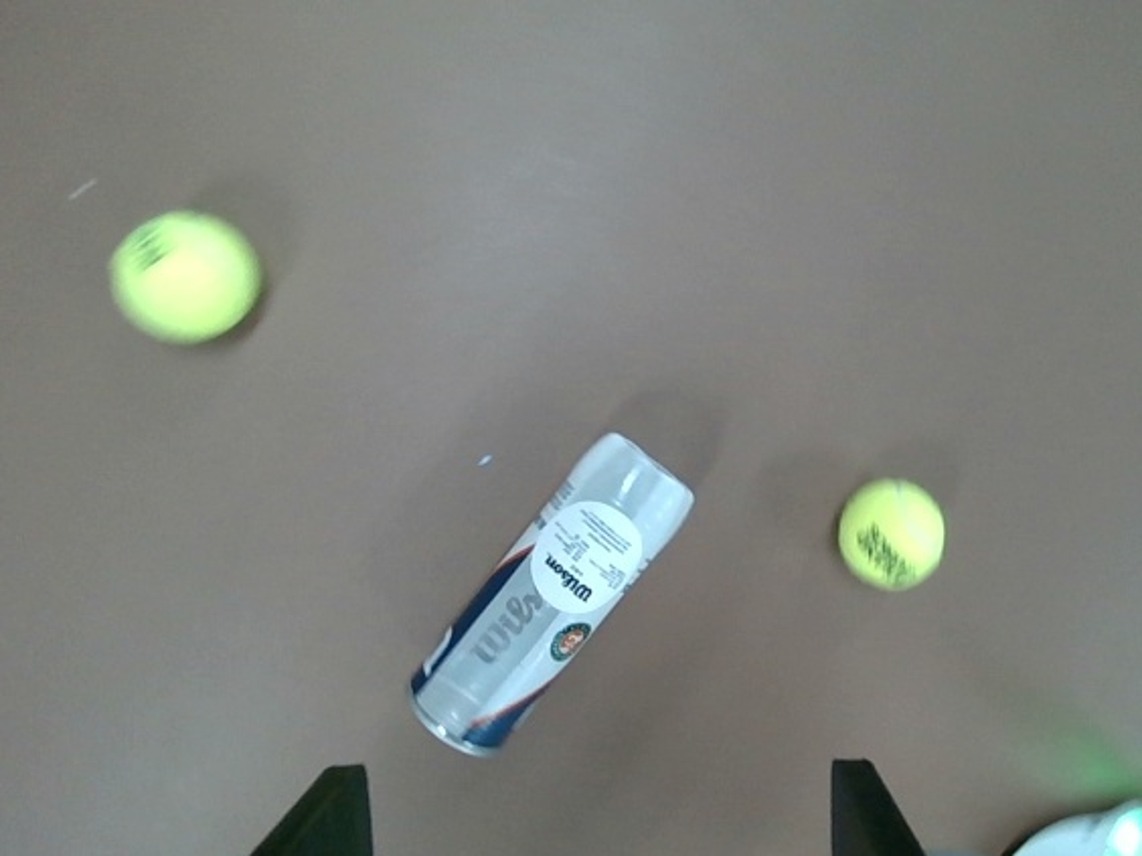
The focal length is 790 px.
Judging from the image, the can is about 213 millimetres long.
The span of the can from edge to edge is 71 millimetres.
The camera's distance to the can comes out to 469 millimetres.
